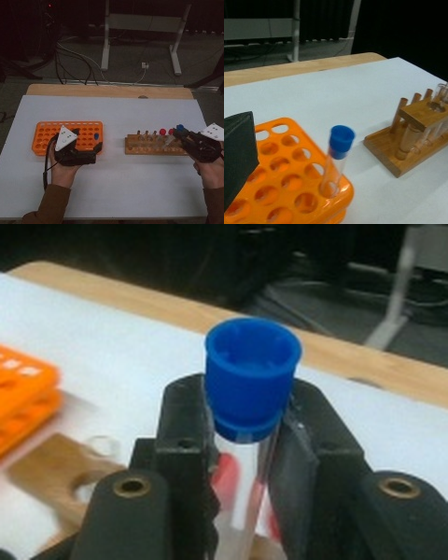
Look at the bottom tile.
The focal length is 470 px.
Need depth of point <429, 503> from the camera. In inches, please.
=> Roughly 2.7in.
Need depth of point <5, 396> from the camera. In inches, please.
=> Roughly 13.0in.
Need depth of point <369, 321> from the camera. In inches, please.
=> Roughly 72.4in.
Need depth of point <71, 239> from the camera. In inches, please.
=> Roughly 67.6in.
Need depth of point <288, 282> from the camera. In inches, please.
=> Roughly 83.2in.
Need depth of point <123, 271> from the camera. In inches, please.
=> Roughly 70.5in.
